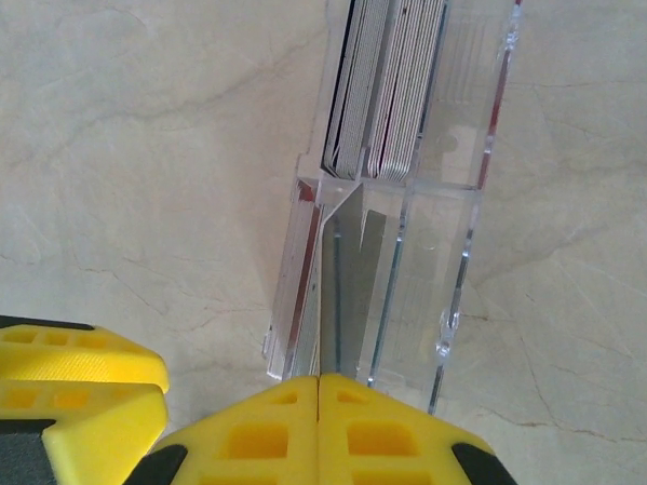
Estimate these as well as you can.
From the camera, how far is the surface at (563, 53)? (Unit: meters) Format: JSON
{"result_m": 0.203}
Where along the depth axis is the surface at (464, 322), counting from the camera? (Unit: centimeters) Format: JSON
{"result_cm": 21.9}
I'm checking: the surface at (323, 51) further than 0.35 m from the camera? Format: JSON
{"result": false}
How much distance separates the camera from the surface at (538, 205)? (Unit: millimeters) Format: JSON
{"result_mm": 207}
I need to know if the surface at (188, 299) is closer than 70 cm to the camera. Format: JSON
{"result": true}
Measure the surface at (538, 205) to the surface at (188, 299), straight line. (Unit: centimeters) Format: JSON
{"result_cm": 21.9}
